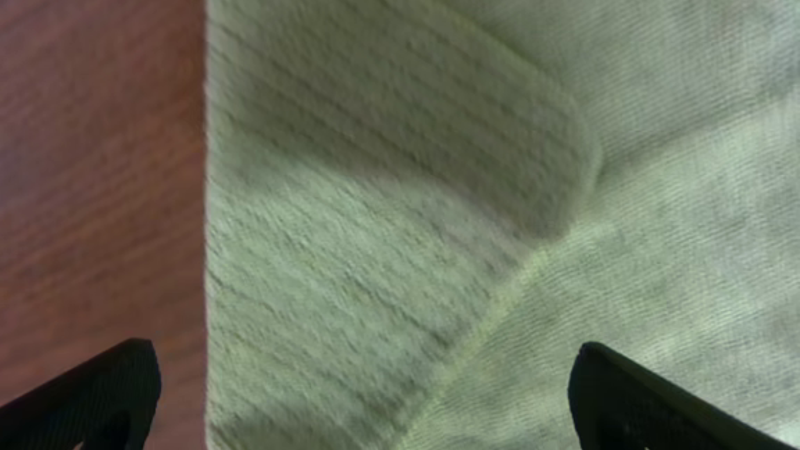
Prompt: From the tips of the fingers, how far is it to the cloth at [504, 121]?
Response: I estimate 9.8 cm.

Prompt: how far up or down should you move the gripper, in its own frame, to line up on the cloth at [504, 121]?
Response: You'd move 3.0 cm up.

